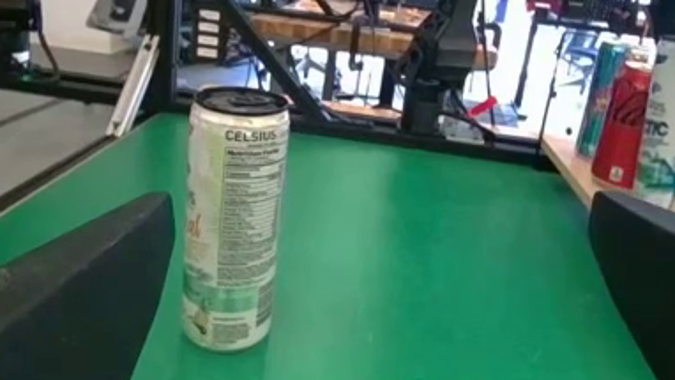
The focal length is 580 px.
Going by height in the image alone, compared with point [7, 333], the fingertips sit higher.
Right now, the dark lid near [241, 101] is 23.7 cm from the gripper tips.
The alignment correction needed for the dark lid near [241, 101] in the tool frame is 7.0 cm to the left and 4.7 cm down.
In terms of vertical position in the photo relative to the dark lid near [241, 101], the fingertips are further down.
